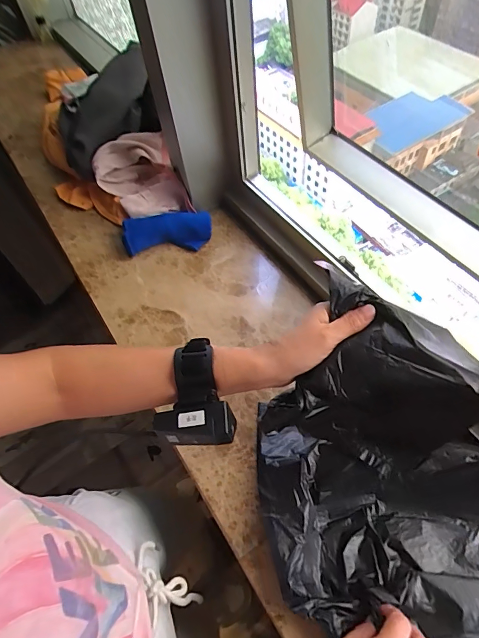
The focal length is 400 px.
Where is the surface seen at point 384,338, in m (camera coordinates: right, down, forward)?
(0.124, 0.016, 0.344)

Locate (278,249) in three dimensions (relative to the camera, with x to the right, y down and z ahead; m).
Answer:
(0.063, -0.113, 0.651)

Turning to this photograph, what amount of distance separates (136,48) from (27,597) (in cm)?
79.7

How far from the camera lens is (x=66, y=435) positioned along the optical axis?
1398mm

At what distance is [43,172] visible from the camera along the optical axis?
0.785 metres

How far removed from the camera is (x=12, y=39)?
3.716 ft

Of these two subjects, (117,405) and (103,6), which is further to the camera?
(103,6)

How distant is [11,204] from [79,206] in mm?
741

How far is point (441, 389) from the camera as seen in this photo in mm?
332

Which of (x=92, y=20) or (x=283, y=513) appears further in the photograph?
(x=92, y=20)

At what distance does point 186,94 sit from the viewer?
67.8 cm

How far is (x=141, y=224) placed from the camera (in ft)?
2.121

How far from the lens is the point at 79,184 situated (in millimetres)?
737

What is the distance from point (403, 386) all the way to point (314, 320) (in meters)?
0.093

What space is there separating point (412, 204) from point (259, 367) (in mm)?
390

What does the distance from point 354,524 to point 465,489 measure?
0.117m

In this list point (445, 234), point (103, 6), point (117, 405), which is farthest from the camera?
point (103, 6)

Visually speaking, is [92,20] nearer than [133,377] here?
No

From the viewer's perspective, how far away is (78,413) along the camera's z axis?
0.375 metres

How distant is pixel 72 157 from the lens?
2.359 ft

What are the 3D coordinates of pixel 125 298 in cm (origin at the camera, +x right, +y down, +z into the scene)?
(-17.3, -3.1, 61.0)

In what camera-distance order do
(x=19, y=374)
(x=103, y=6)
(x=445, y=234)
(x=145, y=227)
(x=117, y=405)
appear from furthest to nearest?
1. (x=103, y=6)
2. (x=145, y=227)
3. (x=445, y=234)
4. (x=117, y=405)
5. (x=19, y=374)

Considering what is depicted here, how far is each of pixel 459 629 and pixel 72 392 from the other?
40.9 centimetres
